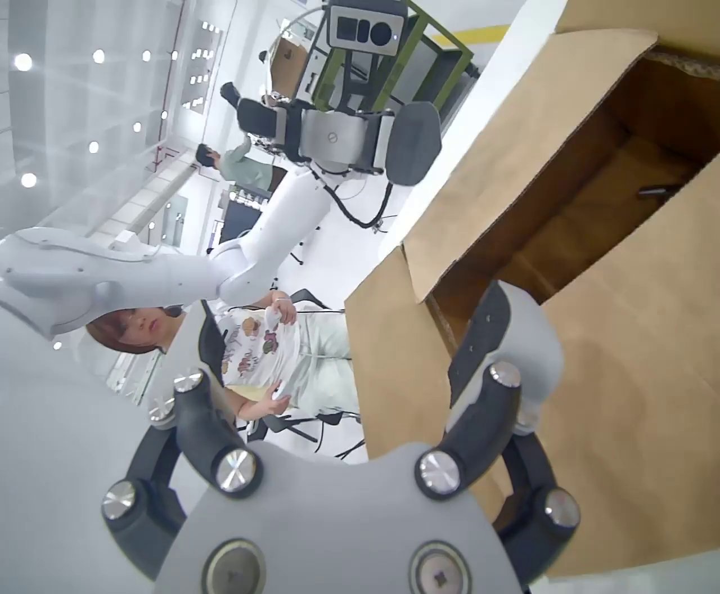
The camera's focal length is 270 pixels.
Along the camera's viewing axis, point (516, 438) is 7.4 cm out.
From the look of it, point (611, 53) is 14.7 cm from the camera.
The distance from point (275, 509) to point (516, 438) is 6.7 cm.
The Euclidean distance from point (531, 208) to point (220, 261) measures 49.8 cm.
